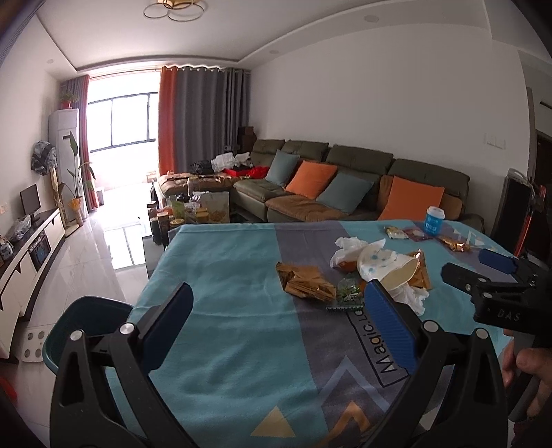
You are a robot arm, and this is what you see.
What distance is the gold wrapper located at (306, 282) from the camera at in feet?

0.9 feet.

What distance is the point at (421, 83) from the camera at in feet?

4.1 feet.

What distance is the point at (161, 61) from the camera at in feet?

7.3 feet.

What distance is the point at (256, 148) from the camera at in feet?

10.1 feet.

What distance is the point at (377, 154) from the camera at in feet?

5.5 feet.

